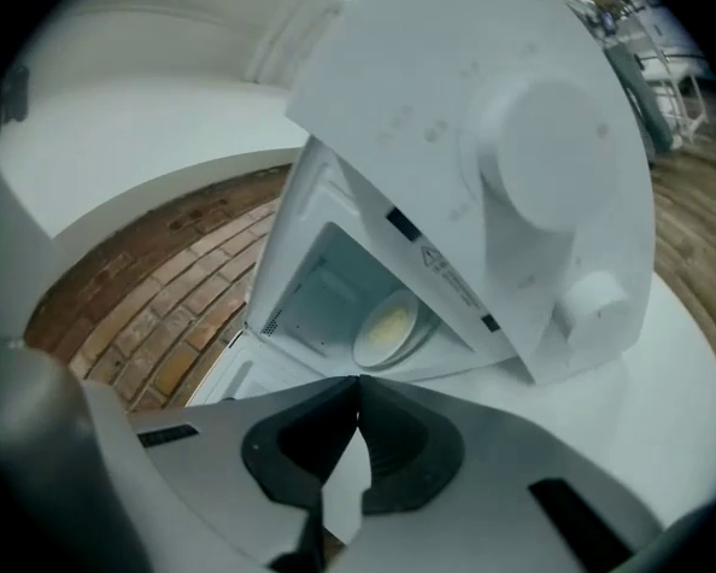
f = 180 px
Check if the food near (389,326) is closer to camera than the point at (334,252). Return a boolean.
true
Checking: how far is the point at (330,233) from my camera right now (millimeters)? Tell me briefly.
Relative to the camera, the point at (330,233) sits at a depth of 129 mm.
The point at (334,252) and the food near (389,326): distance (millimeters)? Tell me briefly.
Measured in 3D, the distance from the point at (334,252) to the food near (389,326) is 260 mm.
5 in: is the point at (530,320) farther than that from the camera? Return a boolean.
false
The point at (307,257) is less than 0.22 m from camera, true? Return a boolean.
true
